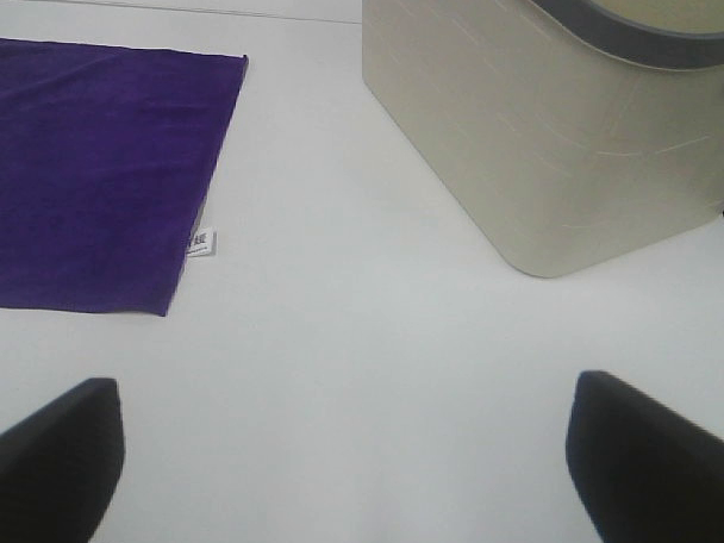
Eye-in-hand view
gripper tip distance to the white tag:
362mm.
